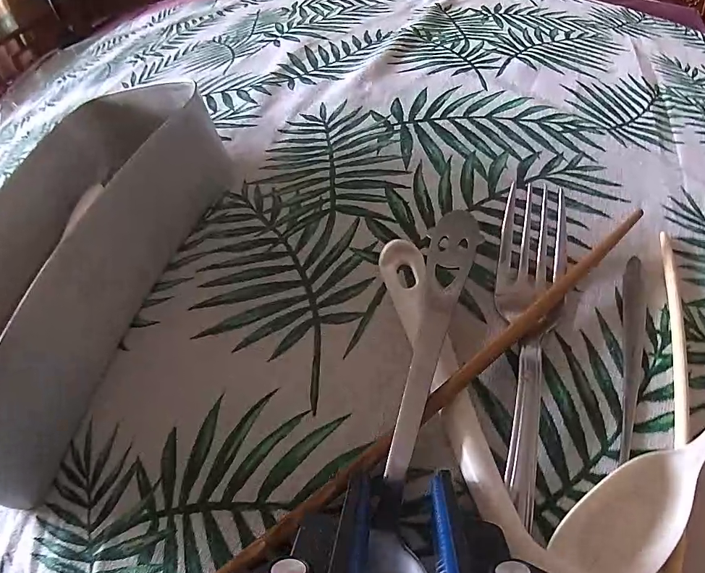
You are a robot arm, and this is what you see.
* **Euclidean distance the dark brown chopstick at pixel x=444, y=392 to the smiley-face cutout at pixel x=450, y=253:** 5 centimetres
* **nearer to lens (the cream plastic spoon at pixel x=630, y=503 / the spot at x=459, y=33):** the cream plastic spoon at pixel x=630, y=503
* **measured depth of the dark brown chopstick at pixel x=444, y=392:** 13 centimetres
* **the spot at x=446, y=369 depth from viewpoint:** 14 centimetres
